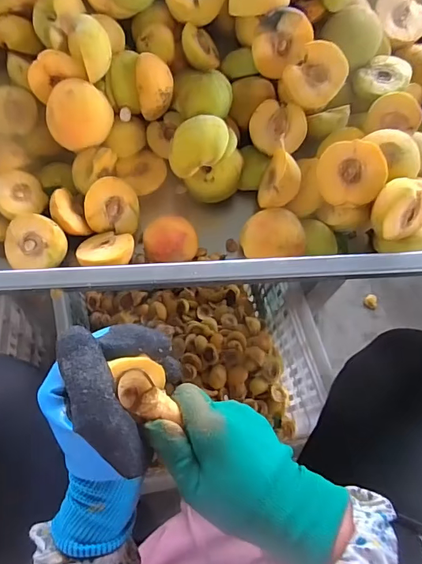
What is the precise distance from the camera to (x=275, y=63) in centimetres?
50.4

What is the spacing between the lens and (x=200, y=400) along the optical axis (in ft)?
0.983

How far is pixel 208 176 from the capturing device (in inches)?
19.24

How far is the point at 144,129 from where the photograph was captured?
1.663ft

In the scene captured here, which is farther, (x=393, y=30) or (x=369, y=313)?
(x=369, y=313)

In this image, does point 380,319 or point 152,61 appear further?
point 380,319

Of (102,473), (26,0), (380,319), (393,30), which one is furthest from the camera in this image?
(380,319)

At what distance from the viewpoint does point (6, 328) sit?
61.2cm

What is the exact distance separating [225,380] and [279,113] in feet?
1.361

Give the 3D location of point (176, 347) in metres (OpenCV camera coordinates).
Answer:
(-0.063, 0.115, 0.735)

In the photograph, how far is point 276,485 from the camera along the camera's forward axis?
0.942 feet

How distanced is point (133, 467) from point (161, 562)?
0.144 metres

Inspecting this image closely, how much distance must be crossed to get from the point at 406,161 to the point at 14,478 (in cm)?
49.5

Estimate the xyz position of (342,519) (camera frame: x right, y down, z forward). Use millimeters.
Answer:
(85, 158, 291)

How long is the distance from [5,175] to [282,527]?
427 mm

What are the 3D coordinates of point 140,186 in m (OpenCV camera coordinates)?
(-0.084, -0.109, 0.489)

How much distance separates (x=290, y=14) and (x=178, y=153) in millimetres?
189

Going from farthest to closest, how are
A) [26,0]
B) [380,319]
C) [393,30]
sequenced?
1. [380,319]
2. [393,30]
3. [26,0]

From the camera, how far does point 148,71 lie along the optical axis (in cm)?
46.7

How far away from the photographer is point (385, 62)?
0.534m

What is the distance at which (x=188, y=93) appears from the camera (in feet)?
1.602

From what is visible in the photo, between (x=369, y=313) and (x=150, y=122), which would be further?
(x=369, y=313)

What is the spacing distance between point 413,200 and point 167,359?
30.0 cm
